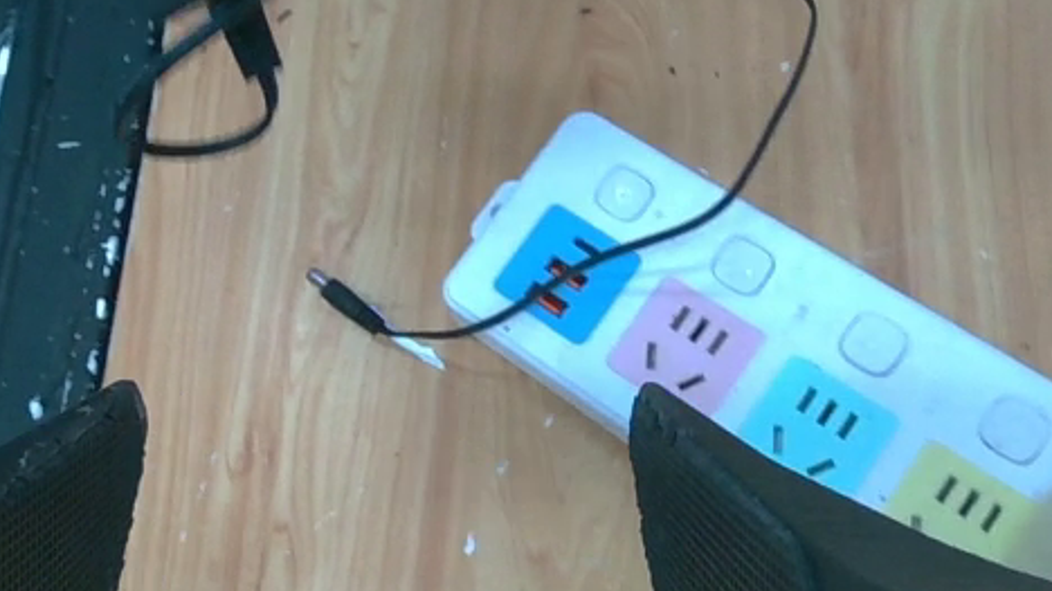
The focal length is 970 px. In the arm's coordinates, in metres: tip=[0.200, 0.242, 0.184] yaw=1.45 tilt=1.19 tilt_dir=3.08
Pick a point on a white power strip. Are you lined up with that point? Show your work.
White power strip: pixel (731, 315)
Where the gripper would land if lowered straight down: (484, 509)
Offset right in the image ≈ 0.076 m
Offset up in the image ≈ 0.052 m
Image right, in the arm's axes = (cos(yaw), sin(yaw)) = (cos(1.45), sin(1.45)) = (0.121, 0.993)
Image up, in the arm's axes = (-sin(yaw), cos(yaw)) = (-0.993, 0.121)
Move = offset right * image right + offset up * image up = 0.076 * (0.121, 0.993) + 0.052 * (-0.993, 0.121) = (-0.042, 0.082) m
Goal = tip + move = (0.200, 0.242) + (-0.042, 0.082) = (0.158, 0.324) m
Length of the move = sqrt((-0.042)^2 + 0.082^2) = 0.092 m
Lined up (within 0.02 m)? 0.092 >= 0.02, so no
